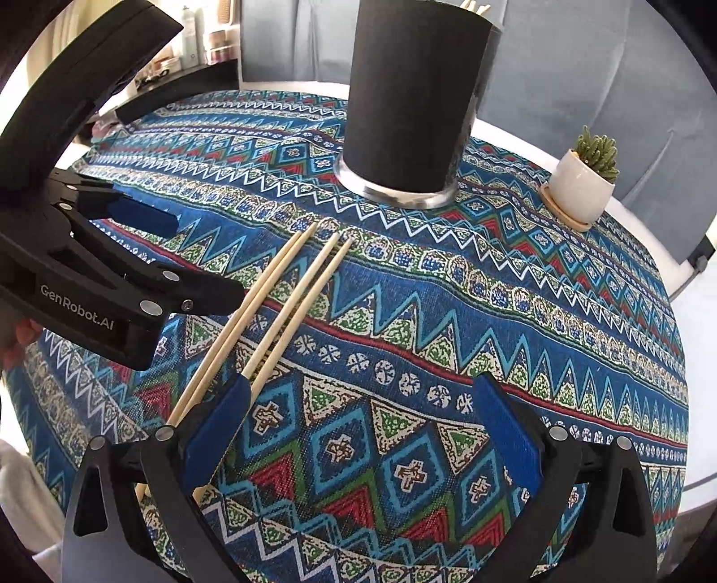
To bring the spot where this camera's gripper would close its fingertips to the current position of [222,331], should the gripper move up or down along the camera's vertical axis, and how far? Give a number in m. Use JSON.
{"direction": "up", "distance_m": 0.019}

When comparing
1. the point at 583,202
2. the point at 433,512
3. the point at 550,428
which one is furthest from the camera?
the point at 583,202

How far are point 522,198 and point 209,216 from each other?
304mm

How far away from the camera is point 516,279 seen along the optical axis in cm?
18.1

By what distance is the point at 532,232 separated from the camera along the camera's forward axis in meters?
0.221

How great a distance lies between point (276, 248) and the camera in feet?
0.569

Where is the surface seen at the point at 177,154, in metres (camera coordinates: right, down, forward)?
(-0.220, -0.176, 0.250)

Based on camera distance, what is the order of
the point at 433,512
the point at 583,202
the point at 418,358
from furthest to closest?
the point at 583,202 → the point at 418,358 → the point at 433,512

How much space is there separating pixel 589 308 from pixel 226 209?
31.3 centimetres

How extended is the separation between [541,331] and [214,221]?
0.248 meters

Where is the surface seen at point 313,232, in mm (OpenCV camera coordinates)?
(-30, -46, 185)

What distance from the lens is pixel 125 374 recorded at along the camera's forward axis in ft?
0.368

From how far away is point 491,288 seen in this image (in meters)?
0.175

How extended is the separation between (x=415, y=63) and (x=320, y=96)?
1.088ft

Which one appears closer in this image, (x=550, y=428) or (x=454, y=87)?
(x=550, y=428)

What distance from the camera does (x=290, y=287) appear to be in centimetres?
15.7

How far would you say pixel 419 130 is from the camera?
0.163 meters

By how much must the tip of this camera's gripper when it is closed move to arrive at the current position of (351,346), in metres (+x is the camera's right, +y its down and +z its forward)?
(-0.005, -0.012, 0.012)

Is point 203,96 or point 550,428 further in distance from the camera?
point 203,96

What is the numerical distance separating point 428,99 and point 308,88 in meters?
0.496

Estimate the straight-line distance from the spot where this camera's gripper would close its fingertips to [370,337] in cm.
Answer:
2.3

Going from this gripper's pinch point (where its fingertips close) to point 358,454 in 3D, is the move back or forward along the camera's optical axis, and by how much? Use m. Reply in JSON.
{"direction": "back", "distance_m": 0.019}

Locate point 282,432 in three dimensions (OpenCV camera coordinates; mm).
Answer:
(-34, 61, 112)

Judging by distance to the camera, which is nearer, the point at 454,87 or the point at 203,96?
the point at 454,87

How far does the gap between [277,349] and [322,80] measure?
58.3cm

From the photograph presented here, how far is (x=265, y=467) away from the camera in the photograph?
102 mm

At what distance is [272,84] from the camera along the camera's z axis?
0.494m
